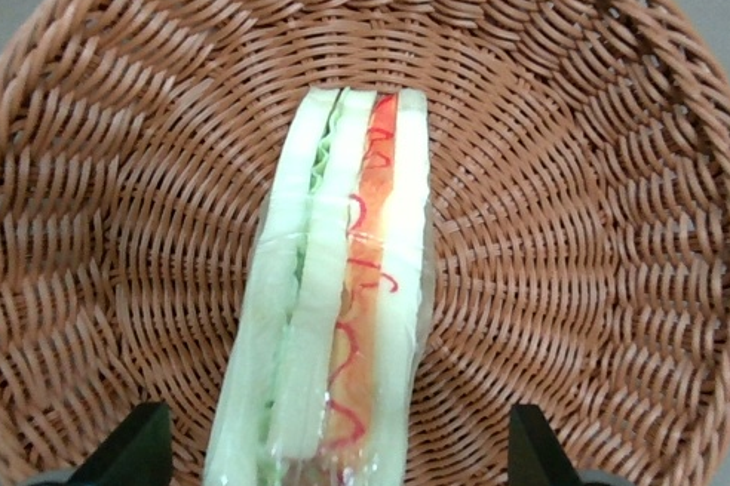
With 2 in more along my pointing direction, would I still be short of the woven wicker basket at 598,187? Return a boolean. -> True
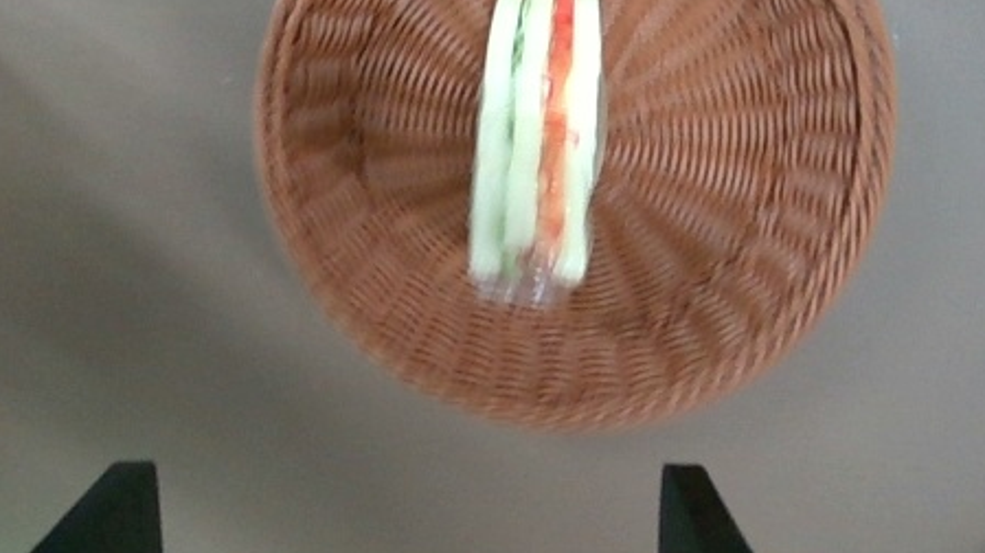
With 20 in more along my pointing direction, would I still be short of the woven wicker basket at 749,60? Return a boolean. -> False
